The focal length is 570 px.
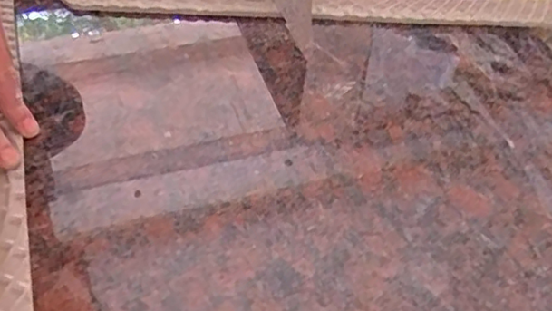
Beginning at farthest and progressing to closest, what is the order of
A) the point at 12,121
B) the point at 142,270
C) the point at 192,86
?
1. the point at 192,86
2. the point at 12,121
3. the point at 142,270

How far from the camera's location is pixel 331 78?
50.7 centimetres

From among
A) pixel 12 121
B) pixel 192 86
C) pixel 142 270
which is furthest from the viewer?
pixel 192 86

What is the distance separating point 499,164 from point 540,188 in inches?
1.35

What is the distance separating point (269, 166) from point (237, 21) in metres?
0.194

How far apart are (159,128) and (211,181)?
72 mm

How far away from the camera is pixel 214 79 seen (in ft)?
1.657

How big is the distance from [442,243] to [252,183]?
0.465ft

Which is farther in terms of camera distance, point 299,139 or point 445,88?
point 445,88

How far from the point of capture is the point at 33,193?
40.5cm

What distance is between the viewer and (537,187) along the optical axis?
0.437 metres

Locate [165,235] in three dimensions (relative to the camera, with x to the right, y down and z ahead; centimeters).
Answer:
(-7.5, 5.4, 38.7)

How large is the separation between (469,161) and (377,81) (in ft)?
0.376

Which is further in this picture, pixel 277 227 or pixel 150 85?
pixel 150 85

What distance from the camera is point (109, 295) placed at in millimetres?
356

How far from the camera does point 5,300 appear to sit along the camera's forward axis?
0.341 m

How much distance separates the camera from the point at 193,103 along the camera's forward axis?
1.575ft

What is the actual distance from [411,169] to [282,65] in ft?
0.522

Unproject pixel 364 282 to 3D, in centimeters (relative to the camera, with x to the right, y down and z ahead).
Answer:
(5.7, 8.2, 37.1)

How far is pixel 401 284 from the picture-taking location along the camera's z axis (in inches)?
14.60

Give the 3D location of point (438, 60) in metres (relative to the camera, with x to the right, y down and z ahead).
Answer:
(0.155, -0.091, 0.544)

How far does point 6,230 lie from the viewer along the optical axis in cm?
37.5

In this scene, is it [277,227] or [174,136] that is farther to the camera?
[174,136]
